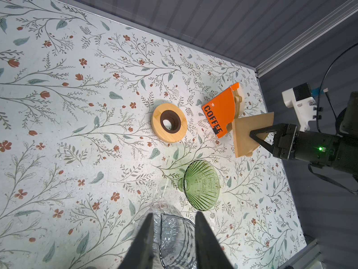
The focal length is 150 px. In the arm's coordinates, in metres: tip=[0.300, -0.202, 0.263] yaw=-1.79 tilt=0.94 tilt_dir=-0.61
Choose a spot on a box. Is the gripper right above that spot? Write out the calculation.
Box: at (219, 113)
Spot straight below the gripper: (114, 206)
Gap right in the image ≈ 0.259 m
Gap up in the image ≈ 0.231 m
Image right, in the arm's axes = (cos(yaw), sin(yaw)) = (cos(-1.79), sin(-1.79)) = (-0.217, -0.976)
Image up, in the arm's axes = (-sin(yaw), cos(yaw)) = (0.976, -0.217)
Move = gap right × image right + gap up × image up = 0.259 × (-0.217, -0.976) + 0.231 × (0.976, -0.217) = (0.169, -0.303) m
Goal = tip + move = (0.300, -0.202) + (0.169, -0.303) = (0.469, -0.505) m
Length of the move = √(0.169² + (-0.303)²) = 0.347 m
Lined up (within 0.02 m)? 0.347 ≥ 0.02, so no
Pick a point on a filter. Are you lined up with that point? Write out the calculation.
Filter: at (247, 135)
Spot straight below the gripper: (114, 206)
Gap right in the image ≈ 0.297 m
Gap up in the image ≈ 0.156 m
Image right, in the arm's axes = (cos(yaw), sin(yaw)) = (cos(-1.79), sin(-1.79)) = (-0.217, -0.976)
Image up, in the arm's axes = (-sin(yaw), cos(yaw)) = (0.976, -0.217)
Move = gap right × image right + gap up × image up = 0.297 × (-0.217, -0.976) + 0.156 × (0.976, -0.217) = (0.088, -0.324) m
Goal = tip + move = (0.300, -0.202) + (0.088, -0.324) = (0.388, -0.526) m
Length of the move = √(0.088² + (-0.324)²) = 0.336 m
Lined up (within 0.02 m)? 0.336 ≥ 0.02, so no
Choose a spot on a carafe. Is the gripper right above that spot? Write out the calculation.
Carafe: at (173, 232)
Spot straight below the gripper: (114, 206)
Gap right in the image ≈ 0.133 m
Gap up in the image ≈ -0.053 m
Image right, in the arm's axes = (cos(yaw), sin(yaw)) = (cos(-1.79), sin(-1.79)) = (-0.217, -0.976)
Image up, in the arm's axes = (-sin(yaw), cos(yaw)) = (0.976, -0.217)
Move = gap right × image right + gap up × image up = 0.133 × (-0.217, -0.976) + (-0.053) × (0.976, -0.217) = (-0.081, -0.118) m
Goal = tip + move = (0.300, -0.202) + (-0.081, -0.118) = (0.219, -0.320) m
Length of the move = √((-0.081)² + (-0.118)²) = 0.143 m
Lined up (within 0.02 m)? 0.143 ≥ 0.02, so no
